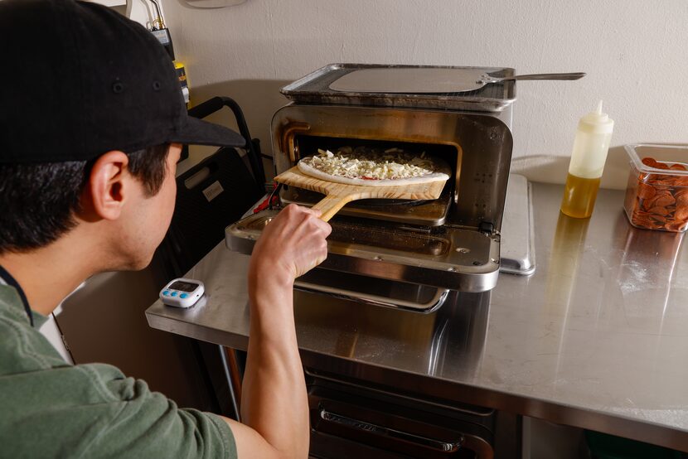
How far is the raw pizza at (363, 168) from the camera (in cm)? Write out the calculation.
Edge pixels: (296, 166), (447, 169)
Physical span ≈ 33.5 cm
Apparent span = √((447 - 296)² + (169 - 166)²) = 151 px
Focal length ≈ 460 px
Depth = focal length · physical span / apparent span = 460 · 33.5 / 151 = 102.1 cm
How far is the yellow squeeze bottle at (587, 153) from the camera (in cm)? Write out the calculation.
Edge pixels: (601, 100), (572, 217)
Physical span ≈ 30.9 cm
Apparent span = √((601 - 572)² + (217 - 100)²) = 121 px
Depth = focal length · physical span / apparent span = 460 · 30.9 / 121 = 117.5 cm
